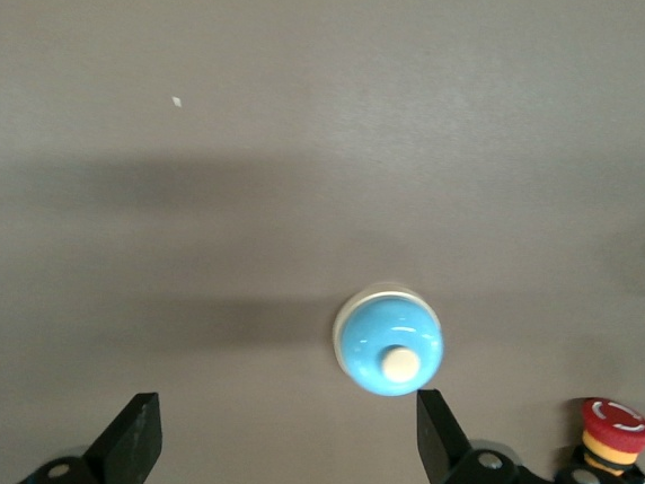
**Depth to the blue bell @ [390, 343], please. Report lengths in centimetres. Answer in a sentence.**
The distance from the camera to the blue bell @ [390, 343] is 23.4 centimetres.

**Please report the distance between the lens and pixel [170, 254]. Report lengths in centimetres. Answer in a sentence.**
The range from the camera to pixel [170, 254] is 25.5 centimetres.

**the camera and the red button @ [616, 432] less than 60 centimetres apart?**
yep

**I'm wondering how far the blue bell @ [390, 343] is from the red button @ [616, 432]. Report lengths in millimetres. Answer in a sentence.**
Taking depth into account, the red button @ [616, 432] and the blue bell @ [390, 343] are 153 millimetres apart.

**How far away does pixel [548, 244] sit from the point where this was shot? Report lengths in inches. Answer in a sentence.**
Pixel [548, 244] appears at a camera distance of 10.3 inches.

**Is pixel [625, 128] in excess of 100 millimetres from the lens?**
yep

